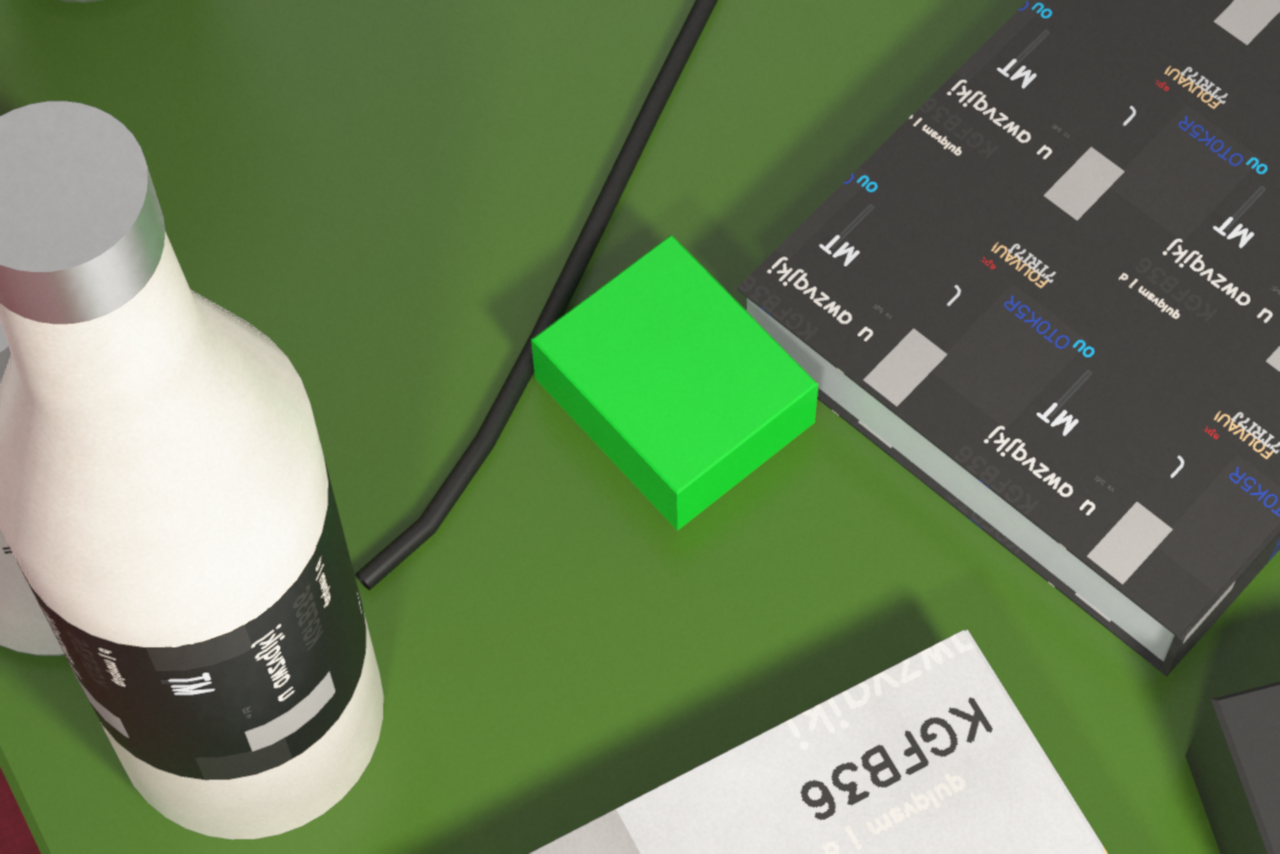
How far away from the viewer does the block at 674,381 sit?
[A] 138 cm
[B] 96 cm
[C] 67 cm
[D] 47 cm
C
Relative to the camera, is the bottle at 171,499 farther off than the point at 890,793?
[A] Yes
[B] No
B
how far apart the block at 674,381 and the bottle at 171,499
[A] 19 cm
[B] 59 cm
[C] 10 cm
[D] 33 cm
A
